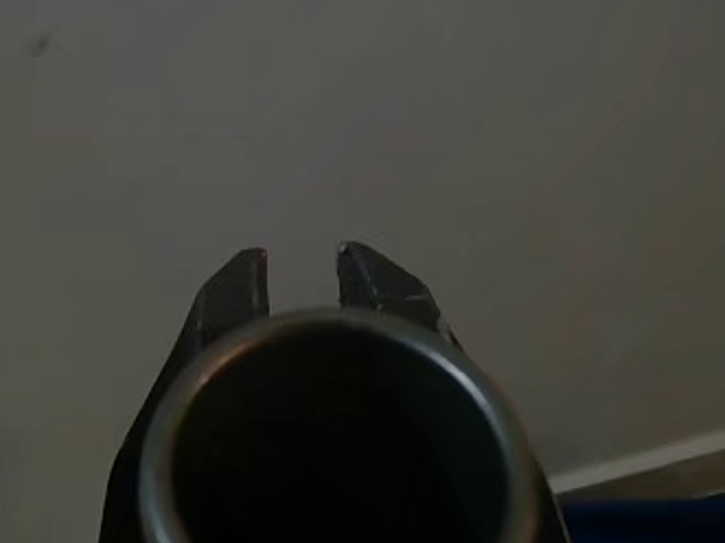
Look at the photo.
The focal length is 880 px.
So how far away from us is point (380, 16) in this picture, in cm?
42.7

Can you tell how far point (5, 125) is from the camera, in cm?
42.3

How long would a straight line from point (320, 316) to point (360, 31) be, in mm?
385

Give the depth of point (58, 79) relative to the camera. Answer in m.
0.411

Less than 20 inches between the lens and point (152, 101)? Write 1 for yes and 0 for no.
1

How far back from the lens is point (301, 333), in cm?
6.5

